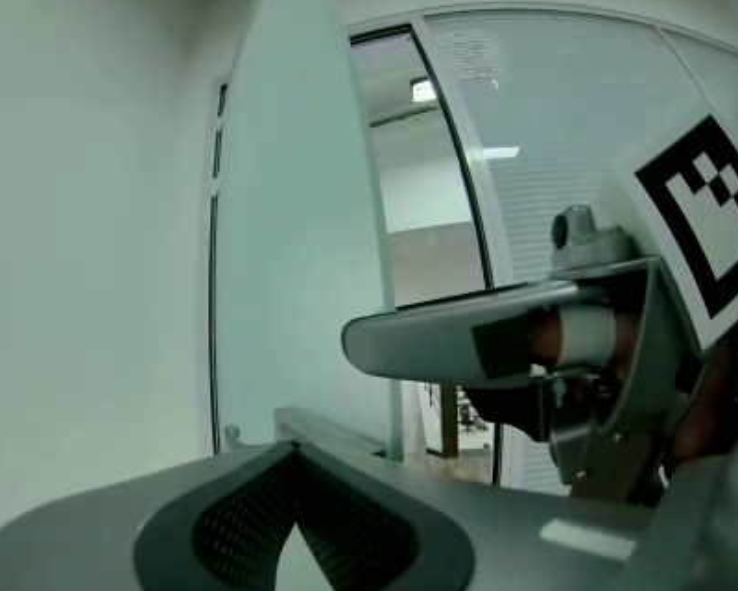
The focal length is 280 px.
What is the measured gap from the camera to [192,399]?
2.453ft

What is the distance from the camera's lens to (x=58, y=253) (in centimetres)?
44.8

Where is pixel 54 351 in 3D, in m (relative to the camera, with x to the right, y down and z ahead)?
(-0.784, 0.135, 0.412)

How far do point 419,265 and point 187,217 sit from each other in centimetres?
164.2

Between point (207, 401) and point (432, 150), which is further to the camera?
point (432, 150)

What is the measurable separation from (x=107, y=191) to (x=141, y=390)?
2.168ft

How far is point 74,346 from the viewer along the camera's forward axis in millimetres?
470

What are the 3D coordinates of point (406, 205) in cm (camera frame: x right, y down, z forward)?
(33.6, -76.0, 239.8)

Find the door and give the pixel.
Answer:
(292, 180)

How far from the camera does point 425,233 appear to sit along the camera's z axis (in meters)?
2.180

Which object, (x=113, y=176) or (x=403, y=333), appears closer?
(x=403, y=333)

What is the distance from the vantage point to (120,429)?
0.544 metres

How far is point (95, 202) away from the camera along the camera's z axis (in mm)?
565

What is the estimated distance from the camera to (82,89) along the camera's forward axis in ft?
1.600

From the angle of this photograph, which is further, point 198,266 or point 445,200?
point 445,200

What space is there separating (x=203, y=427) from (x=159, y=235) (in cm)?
68.8

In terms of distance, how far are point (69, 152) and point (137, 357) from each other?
2.239ft

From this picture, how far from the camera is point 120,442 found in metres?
0.532
